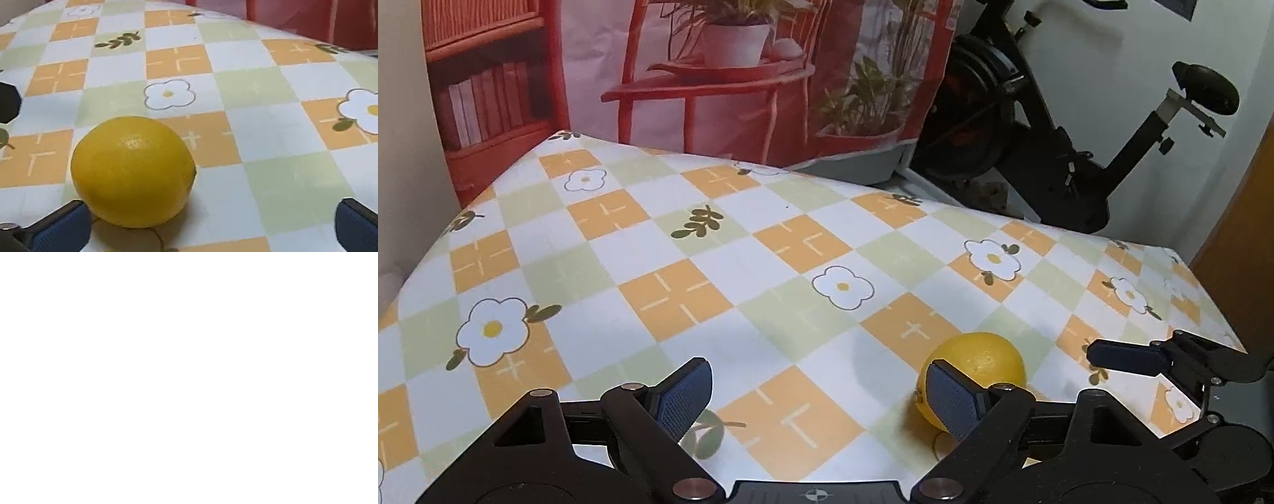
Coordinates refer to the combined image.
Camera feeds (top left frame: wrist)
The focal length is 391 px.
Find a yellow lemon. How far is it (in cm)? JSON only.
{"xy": [133, 169], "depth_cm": 16.9}
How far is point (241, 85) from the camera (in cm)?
30.3
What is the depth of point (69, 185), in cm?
22.5
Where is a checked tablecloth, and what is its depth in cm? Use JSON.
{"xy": [283, 158], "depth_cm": 23.3}
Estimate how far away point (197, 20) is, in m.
0.417
